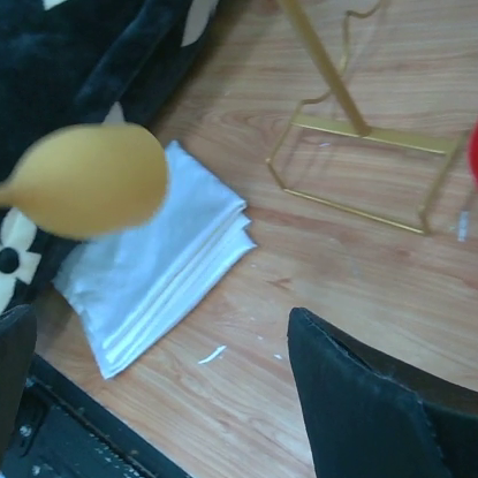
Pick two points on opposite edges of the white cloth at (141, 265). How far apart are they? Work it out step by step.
True size ≈ 23.2 cm
Edge pixels: (83, 324), (222, 184)
Apparent size = sqrt((222 - 83)^2 + (324 - 184)^2) = 197 px
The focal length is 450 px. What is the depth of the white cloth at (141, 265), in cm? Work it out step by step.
Distance = focal length * true size / apparent size = 450 * 23.2 / 197 = 53.0 cm
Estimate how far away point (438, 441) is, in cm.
6.4
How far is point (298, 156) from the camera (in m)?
0.469
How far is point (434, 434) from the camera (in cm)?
6.5
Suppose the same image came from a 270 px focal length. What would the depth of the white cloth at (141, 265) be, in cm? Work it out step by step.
Distance = focal length * true size / apparent size = 270 * 23.2 / 197 = 31.8 cm
